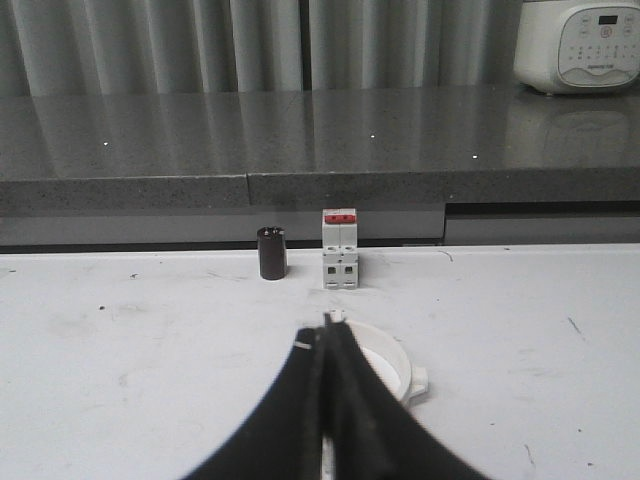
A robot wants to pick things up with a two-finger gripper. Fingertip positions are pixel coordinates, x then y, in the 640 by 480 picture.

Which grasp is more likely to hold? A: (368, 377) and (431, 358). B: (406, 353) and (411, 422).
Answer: A

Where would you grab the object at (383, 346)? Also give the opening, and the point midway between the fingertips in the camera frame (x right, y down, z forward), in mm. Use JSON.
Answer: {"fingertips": [[382, 366], [413, 358]], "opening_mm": 27, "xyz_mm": [64, 107, 393]}

